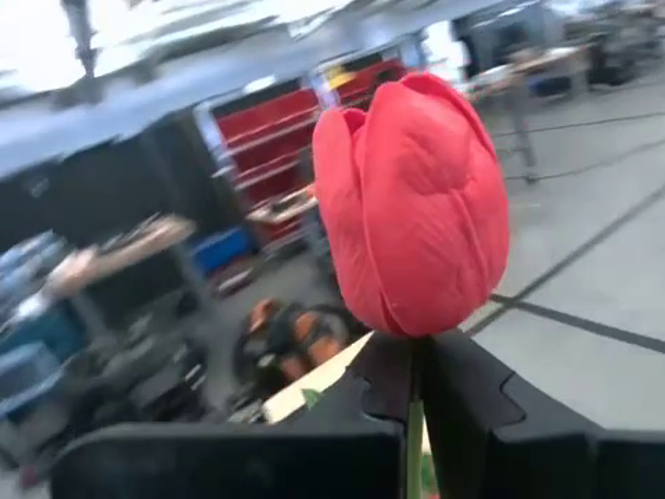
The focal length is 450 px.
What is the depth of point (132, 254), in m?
2.402
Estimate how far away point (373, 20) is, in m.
4.926
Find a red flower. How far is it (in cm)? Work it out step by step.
Position in the image: (409, 180)
Edge pixels: (328, 228), (502, 183)
Apparent size = √((502 − 328)² + (228 − 183)²) = 180 px
Real size ≈ 3.5 cm
Depth = focal length × real size / apparent size = 450 × 3.5 / 180 = 8.8 cm
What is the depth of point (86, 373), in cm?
247.1
